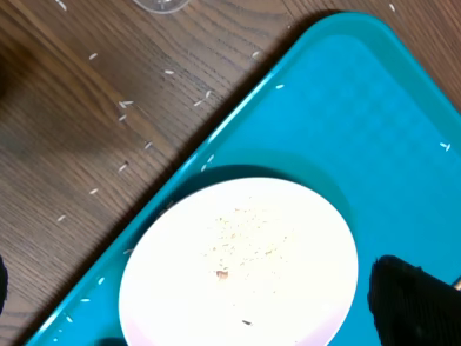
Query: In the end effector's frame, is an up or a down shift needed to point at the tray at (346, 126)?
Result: down
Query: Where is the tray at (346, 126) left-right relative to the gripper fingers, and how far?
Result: right: 4.8 in
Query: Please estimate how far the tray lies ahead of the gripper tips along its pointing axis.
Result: 7.7 in
